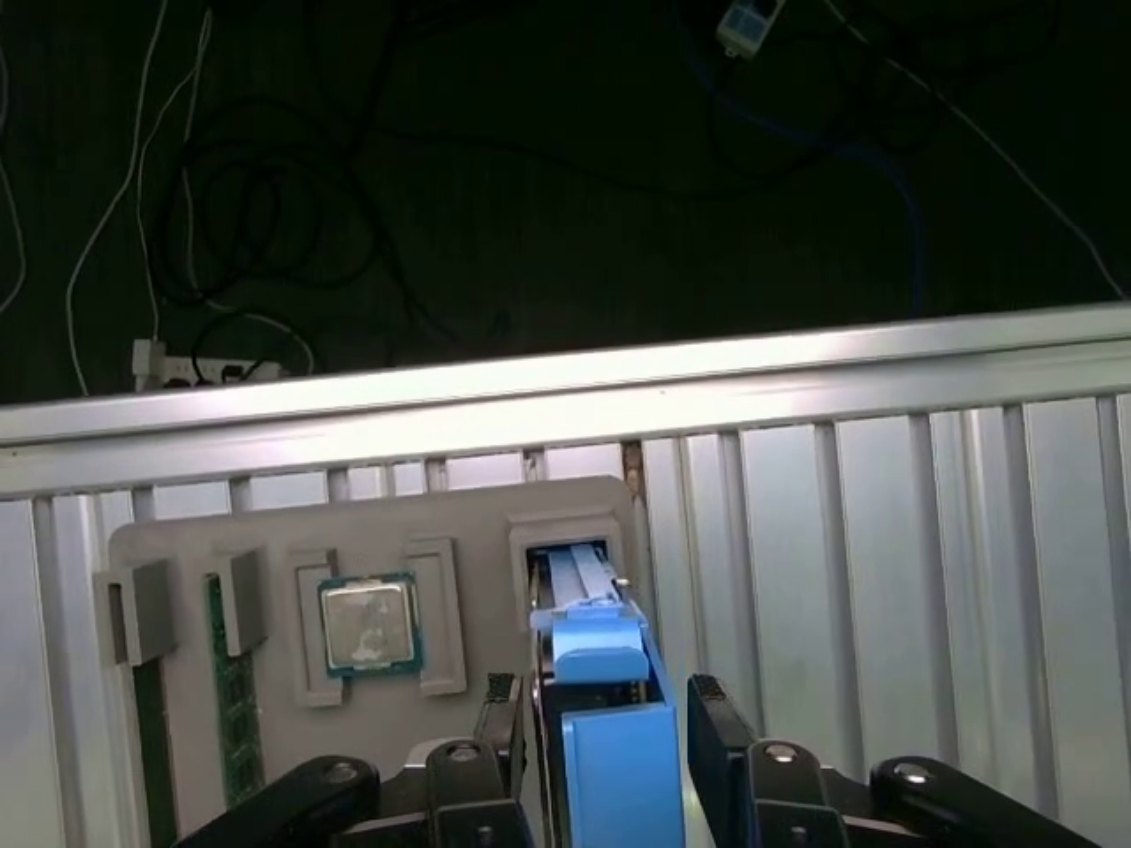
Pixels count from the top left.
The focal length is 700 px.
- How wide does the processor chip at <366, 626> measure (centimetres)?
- 3.7 centimetres
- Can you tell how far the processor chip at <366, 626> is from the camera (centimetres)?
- 26.2 centimetres
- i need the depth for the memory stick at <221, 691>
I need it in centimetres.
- 24.8 centimetres
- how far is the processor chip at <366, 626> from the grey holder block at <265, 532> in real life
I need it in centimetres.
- 5.5 centimetres
